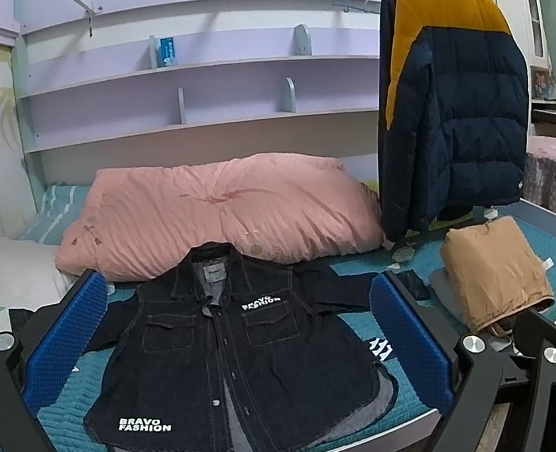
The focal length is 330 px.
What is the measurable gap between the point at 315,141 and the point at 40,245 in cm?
118.0

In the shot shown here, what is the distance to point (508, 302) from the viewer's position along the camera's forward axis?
1.798 ft

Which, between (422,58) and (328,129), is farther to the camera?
(328,129)

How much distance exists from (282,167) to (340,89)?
59.6 cm

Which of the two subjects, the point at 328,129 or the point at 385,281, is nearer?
the point at 385,281

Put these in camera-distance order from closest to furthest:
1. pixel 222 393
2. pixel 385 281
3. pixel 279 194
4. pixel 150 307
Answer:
1. pixel 385 281
2. pixel 222 393
3. pixel 150 307
4. pixel 279 194

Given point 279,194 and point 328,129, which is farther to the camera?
point 328,129

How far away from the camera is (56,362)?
7.4 cm

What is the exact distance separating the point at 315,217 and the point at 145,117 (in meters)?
0.838

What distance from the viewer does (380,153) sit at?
914mm

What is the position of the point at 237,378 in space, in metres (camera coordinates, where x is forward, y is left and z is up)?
(0.594, 0.070, -0.299)

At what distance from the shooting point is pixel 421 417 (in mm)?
494

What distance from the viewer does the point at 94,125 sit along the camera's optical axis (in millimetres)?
1192

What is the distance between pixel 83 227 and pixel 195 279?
364 millimetres

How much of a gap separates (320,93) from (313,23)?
0.342 meters

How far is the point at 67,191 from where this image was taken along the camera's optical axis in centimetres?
122.4

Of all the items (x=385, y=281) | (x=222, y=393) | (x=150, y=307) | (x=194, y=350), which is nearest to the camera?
(x=385, y=281)

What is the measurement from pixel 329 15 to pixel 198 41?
2.077 ft

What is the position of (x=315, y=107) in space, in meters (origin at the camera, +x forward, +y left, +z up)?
(1.395, -0.174, 0.518)

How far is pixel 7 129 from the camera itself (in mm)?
954

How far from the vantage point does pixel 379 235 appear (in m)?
0.948

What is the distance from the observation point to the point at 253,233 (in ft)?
2.905

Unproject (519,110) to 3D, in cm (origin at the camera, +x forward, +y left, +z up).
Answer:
(76.2, -74.7, 30.9)
